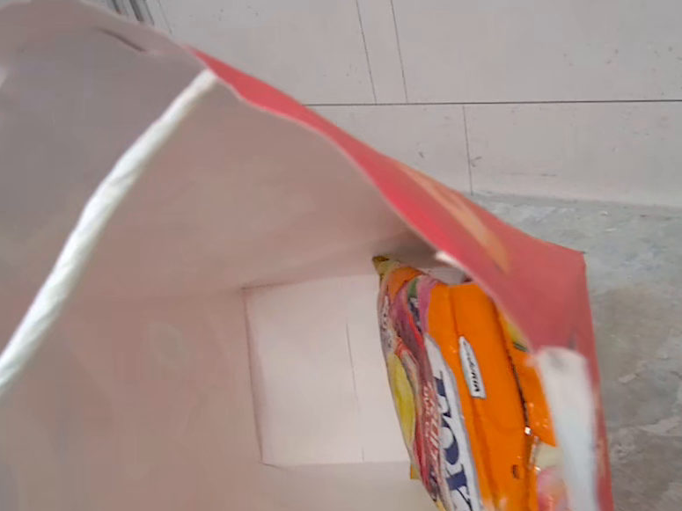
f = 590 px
What is the range offset of pixel x=304, y=56 behind pixel x=526, y=24? Tell me briefly. Answer: In this image, pixel x=304, y=56 is behind pixel x=526, y=24 by roughly 0.144 m.
Is pixel x=634, y=193 more distant from the camera than 1.1 m? True or false? Answer: false
Who's closer to the camera, pixel x=328, y=463 or pixel x=568, y=170? Tell me briefly. Answer: Of pixel x=328, y=463 and pixel x=568, y=170, the one in front from the camera's view is pixel x=328, y=463.
In this photo, does pixel x=645, y=193 lie less than 0.74 m from the point the shot was taken from? True or false? Answer: true
Pixel x=519, y=127 — depth? Tell me briefly. Answer: In this image, the depth of pixel x=519, y=127 is roughly 0.555 m.
